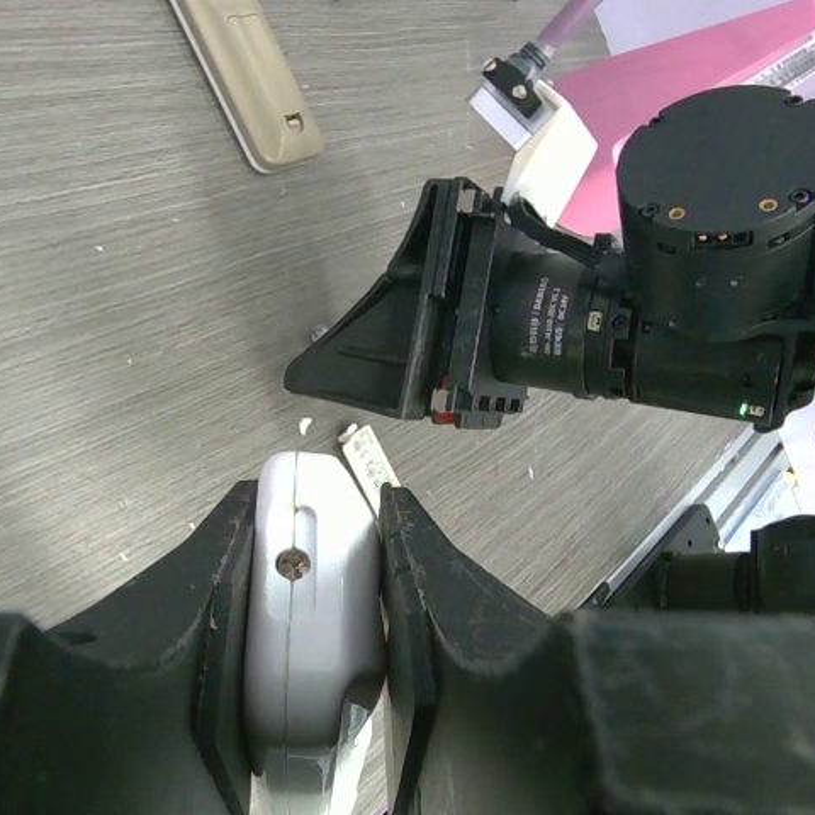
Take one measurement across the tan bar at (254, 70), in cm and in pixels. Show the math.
Real span ~ 4.3 cm
Opposite edges: (212, 92), (283, 57)
Apparent span = sqrt((283 - 212)**2 + (92 - 57)**2) = 79 px
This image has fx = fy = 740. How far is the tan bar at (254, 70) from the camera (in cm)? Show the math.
Distance = focal length * real span / apparent span = 740 * 4.3 / 79 = 40.3 cm
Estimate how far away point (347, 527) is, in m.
0.112
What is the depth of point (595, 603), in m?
0.504
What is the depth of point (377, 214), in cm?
44.8
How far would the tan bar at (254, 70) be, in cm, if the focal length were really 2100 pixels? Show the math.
Distance = focal length * real span / apparent span = 2100 * 4.3 / 79 = 114.3 cm
